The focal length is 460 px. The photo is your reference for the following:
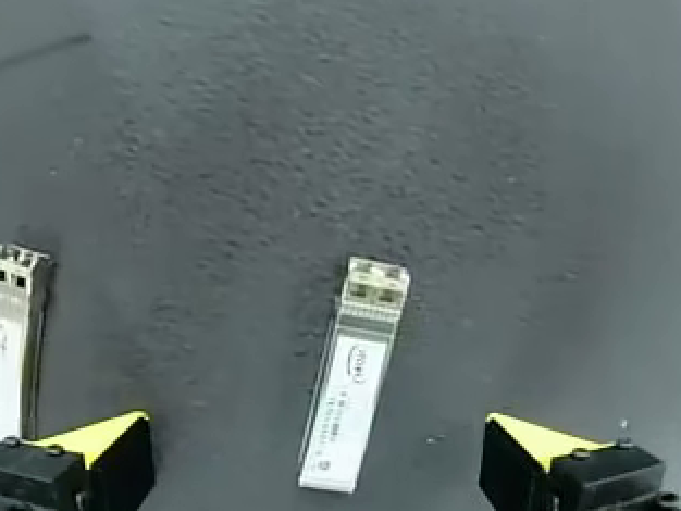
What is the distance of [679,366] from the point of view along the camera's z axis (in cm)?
12.3

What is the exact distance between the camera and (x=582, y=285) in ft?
0.382

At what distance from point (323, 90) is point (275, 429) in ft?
0.276

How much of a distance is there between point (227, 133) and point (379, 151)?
0.037 metres

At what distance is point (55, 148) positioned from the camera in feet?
0.322

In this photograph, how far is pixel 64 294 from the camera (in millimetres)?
100

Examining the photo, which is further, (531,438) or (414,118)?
(414,118)

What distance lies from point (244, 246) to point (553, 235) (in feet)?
0.265

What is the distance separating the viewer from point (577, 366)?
0.117m

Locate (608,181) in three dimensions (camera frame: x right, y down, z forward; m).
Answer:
(0.079, -0.021, 0.117)

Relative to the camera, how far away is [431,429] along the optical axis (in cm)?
11.2

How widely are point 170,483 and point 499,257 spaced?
104 mm

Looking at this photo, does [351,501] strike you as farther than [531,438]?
Yes

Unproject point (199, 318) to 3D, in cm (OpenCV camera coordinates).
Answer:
(-3.3, 1.5, 10.4)

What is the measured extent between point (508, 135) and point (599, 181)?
0.033m

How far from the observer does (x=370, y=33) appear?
108 millimetres

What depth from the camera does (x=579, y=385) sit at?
11.7 centimetres

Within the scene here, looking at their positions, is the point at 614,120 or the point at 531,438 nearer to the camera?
the point at 531,438

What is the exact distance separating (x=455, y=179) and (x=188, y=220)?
6.6 centimetres

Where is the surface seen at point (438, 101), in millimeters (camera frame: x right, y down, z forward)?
(25, -39, 110)

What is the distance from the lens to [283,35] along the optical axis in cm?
10.5
